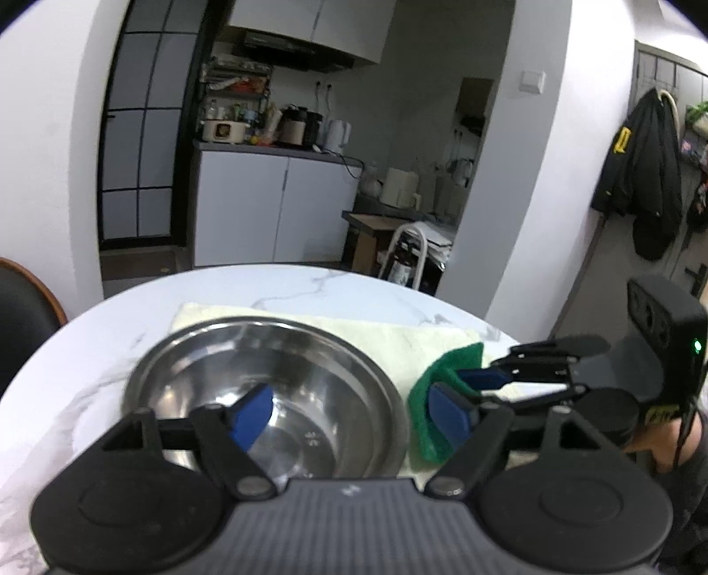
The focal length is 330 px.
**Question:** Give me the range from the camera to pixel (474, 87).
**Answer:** Around 1.67m.

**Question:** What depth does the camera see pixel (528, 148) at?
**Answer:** Around 0.82m.

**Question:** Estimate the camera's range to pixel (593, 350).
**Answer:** Around 0.19m.

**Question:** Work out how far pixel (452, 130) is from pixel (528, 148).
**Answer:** Around 1.38m.

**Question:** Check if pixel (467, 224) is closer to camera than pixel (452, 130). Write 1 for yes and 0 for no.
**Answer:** 1

